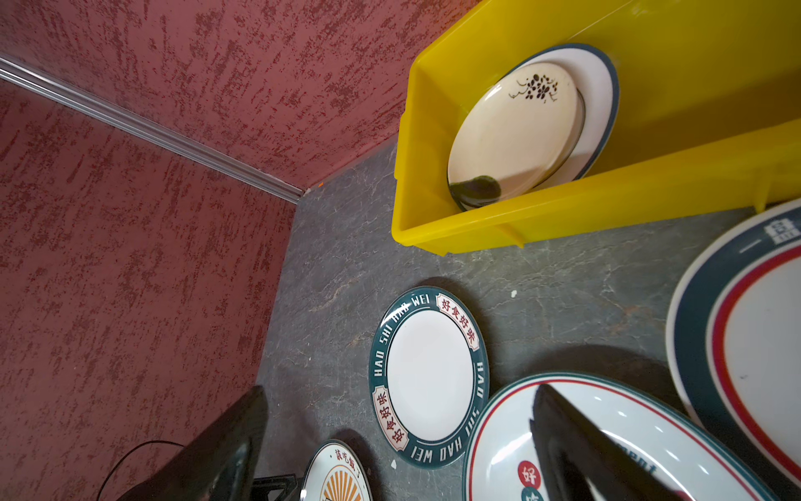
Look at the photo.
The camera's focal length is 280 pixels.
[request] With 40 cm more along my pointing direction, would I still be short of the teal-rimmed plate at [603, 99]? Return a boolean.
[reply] False
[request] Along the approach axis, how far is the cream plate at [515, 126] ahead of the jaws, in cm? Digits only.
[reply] 27.8
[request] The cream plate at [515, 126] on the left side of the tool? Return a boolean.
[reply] False
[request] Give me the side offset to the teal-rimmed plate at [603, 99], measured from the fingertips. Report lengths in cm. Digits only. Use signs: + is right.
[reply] +17.2
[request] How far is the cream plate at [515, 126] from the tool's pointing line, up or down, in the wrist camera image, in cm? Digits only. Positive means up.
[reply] +5.9
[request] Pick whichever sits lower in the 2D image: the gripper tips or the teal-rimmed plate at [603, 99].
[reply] The gripper tips
